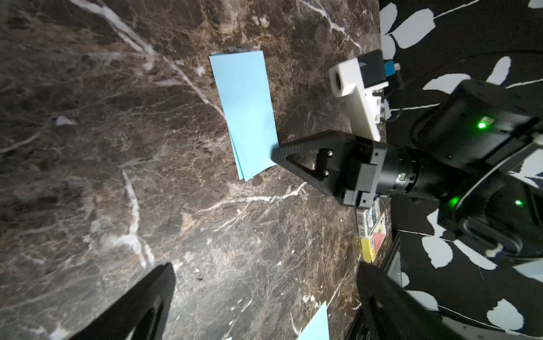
(1) From the camera's viewpoint, is the spot at pixel (174, 39) closer in than the spot at pixel (375, 13)?
1. Yes
2. No
Solution: 1
(2) From where the camera is, is the spot at pixel (297, 254) the more distant one compared to the spot at pixel (420, 300)?
1. Yes
2. No
Solution: 2
(3) From the camera, how far is the spot at pixel (440, 283)?
1. 112.9 cm
2. 20.2 cm
3. 35.9 cm
4. 63.7 cm
Solution: 4
